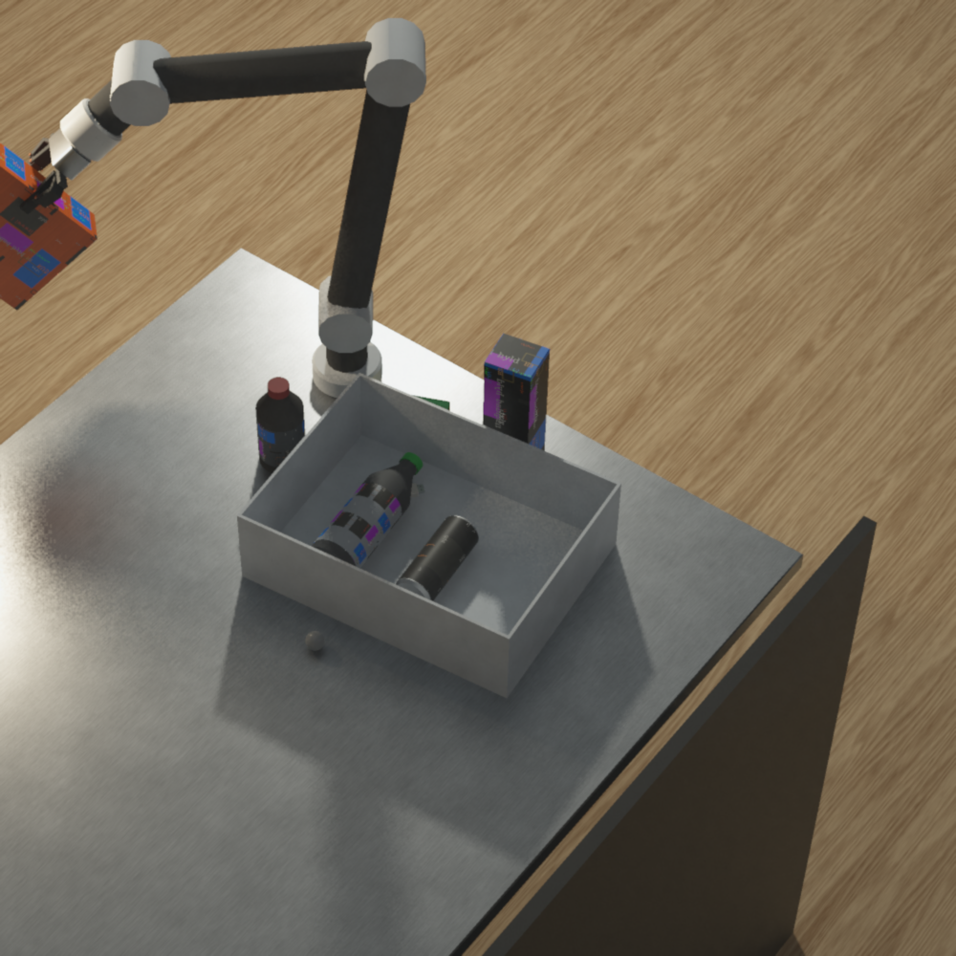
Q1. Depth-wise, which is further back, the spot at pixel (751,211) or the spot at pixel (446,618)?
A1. It's the spot at pixel (751,211).

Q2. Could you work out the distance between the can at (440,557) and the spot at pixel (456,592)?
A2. approx 6 cm

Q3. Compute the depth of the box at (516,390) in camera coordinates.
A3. It's roughly 326 cm from the lens.

